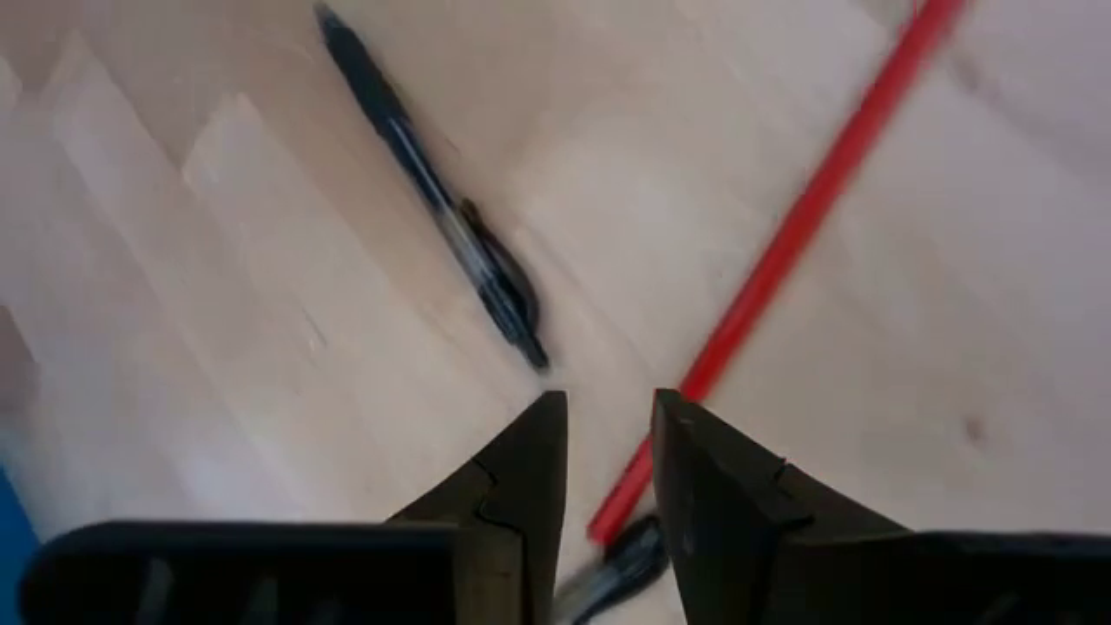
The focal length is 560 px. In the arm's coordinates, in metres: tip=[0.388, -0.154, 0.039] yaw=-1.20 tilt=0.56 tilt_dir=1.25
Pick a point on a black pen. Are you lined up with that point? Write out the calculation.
Black pen: at (507, 294)
Going straight down, the gripper lands at: (668, 390)
Error right in the image ~ -0.044 m
Error up in the image ~ 0.026 m
Image right, in the arm's axes = (cos(yaw), sin(yaw)) = (cos(-1.20), sin(-1.20)) = (0.362, -0.932)
Image up, in the arm's axes = (-sin(yaw), cos(yaw)) = (0.932, 0.362)
Move = error right * image right + error up * image up = -0.044 * (0.362, -0.932) + 0.026 * (0.932, 0.362) = (0.008, 0.050) m
Target = tip + move = (0.388, -0.154) + (0.008, 0.050) = (0.396, -0.104) m
Distance to move = sqrt(0.008**2 + 0.050**2) = 0.051 m
Lined up (within 0.02 m)? 0.051 >= 0.02, so no
